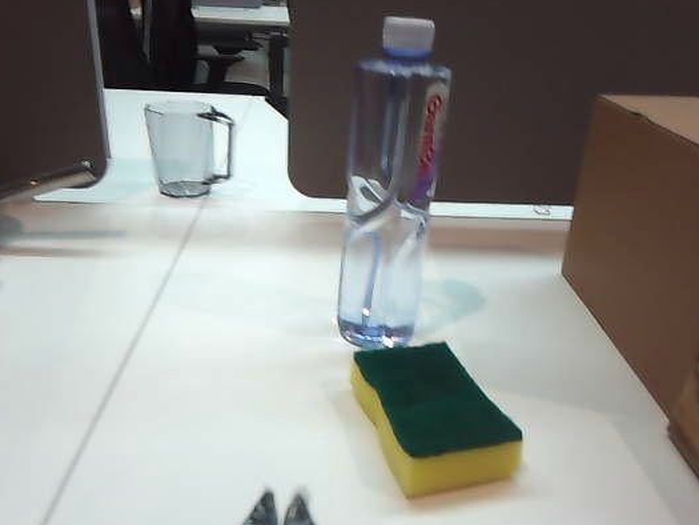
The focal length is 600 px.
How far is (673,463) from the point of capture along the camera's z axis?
367 millimetres

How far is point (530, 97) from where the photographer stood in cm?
67.0

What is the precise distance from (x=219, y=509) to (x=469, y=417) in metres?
0.148

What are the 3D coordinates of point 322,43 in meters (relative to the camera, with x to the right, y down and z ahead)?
(-0.028, -0.228, 0.636)

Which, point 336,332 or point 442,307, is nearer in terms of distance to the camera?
point 336,332

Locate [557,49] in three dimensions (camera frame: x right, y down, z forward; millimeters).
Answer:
(219, -224, 648)

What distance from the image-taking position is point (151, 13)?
2.675m

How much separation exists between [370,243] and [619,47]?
1.334 ft

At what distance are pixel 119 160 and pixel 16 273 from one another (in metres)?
0.372

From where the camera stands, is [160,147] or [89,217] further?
[160,147]

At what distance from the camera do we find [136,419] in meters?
0.374

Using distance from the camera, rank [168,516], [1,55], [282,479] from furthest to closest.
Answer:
[1,55]
[282,479]
[168,516]

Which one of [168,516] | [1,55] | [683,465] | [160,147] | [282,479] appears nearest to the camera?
[168,516]

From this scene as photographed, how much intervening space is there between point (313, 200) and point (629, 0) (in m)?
0.403

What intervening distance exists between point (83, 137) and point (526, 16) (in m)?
0.487

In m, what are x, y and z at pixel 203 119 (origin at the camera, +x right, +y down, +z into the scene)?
(-0.172, -0.168, 0.710)

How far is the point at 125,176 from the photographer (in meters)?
0.813

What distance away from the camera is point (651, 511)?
331 millimetres

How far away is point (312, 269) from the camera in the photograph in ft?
1.917

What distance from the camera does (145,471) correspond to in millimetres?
335

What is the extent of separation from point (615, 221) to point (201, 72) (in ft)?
10.213

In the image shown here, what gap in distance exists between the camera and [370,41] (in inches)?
25.09

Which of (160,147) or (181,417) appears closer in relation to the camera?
(181,417)
